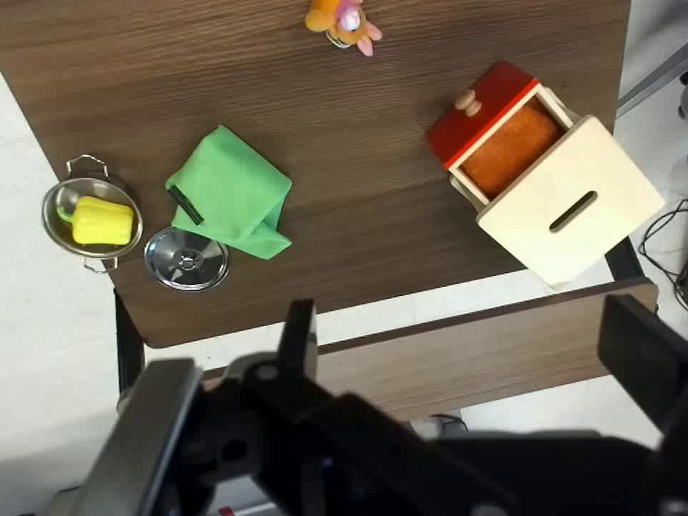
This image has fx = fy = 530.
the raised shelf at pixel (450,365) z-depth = 71.3 cm
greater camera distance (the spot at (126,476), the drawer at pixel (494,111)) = the drawer at pixel (494,111)
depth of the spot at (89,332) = 164.5 cm
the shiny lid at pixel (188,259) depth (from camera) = 64.6 cm
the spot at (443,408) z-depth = 76.1 cm
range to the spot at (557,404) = 212.0 cm
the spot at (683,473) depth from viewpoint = 7.3 cm
